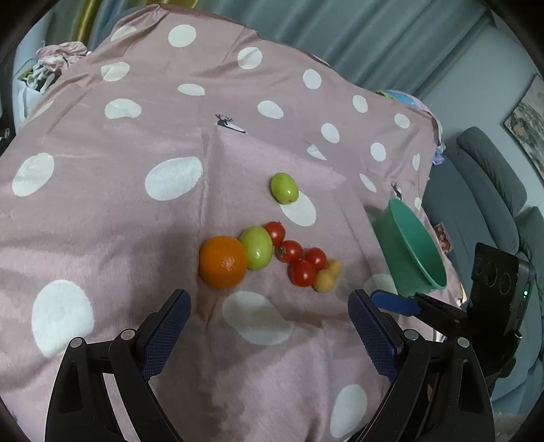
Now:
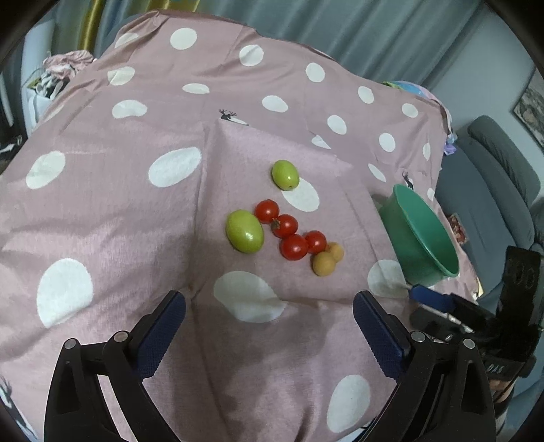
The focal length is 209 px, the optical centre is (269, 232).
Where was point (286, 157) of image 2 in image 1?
[284, 169]
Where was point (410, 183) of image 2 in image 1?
[398, 193]
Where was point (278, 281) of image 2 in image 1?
[281, 298]
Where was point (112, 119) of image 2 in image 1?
[105, 120]
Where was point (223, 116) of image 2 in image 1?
[219, 122]
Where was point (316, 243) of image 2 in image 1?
[317, 261]
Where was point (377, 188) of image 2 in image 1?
[368, 199]
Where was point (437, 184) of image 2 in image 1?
[424, 194]
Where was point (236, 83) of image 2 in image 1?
[233, 86]
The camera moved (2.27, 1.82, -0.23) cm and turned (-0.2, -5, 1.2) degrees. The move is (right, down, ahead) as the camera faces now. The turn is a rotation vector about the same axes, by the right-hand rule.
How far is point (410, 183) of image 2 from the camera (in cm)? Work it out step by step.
Same point in image 1: (398, 193)
Lens distortion: too large to triangulate
Depth by eye ≈ 58.5 cm
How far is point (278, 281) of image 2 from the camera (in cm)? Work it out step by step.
Same point in image 1: (281, 298)
Lens distortion: small
Corrected for the turn = (281, 298) rotated by (0.2, 5, -1.2) degrees = (301, 297)
Disparity in x = 301 − 278 = 23 px
Pixels from centre = 301 − 269 = 32 px
Depth = (focal length × move right − pixels from centre × move ahead) / disparity = (209 × 2.27 − 32 × (-0.23)) / 23 = (474.43 − (-7.36)) / 23 = 481.79 / 23 = 20.9 cm
